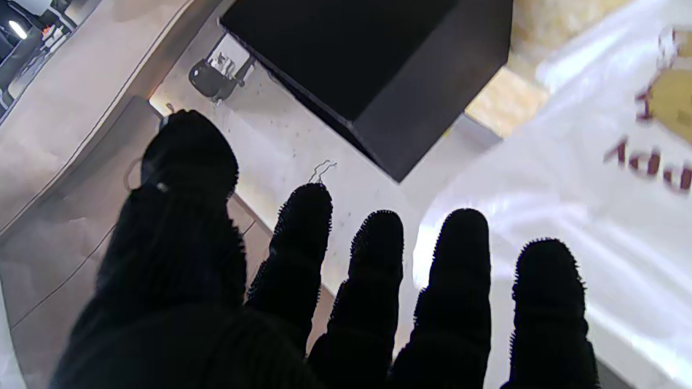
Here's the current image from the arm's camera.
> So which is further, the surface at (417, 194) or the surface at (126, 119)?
The surface at (126, 119).
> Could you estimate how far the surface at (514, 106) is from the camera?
Approx. 43.3 centimetres.
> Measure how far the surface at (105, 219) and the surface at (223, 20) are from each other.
Approx. 62.3 centimetres.
